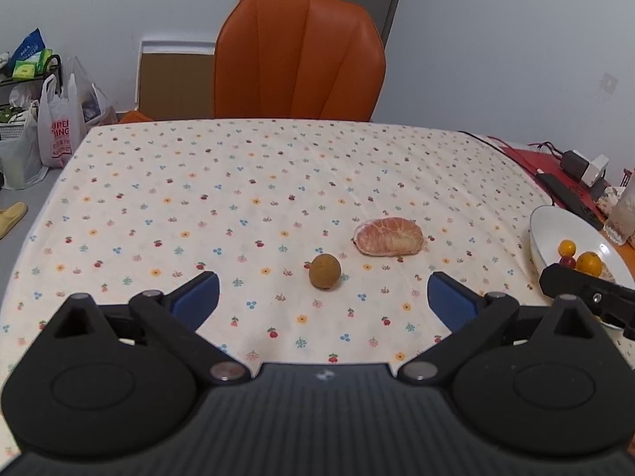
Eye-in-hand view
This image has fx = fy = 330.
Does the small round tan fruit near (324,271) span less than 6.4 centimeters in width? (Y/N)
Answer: Y.
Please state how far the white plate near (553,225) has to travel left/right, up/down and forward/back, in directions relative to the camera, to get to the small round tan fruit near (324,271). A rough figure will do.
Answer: Left: 31 centimeters, then down: 2 centimeters, then back: 12 centimeters.
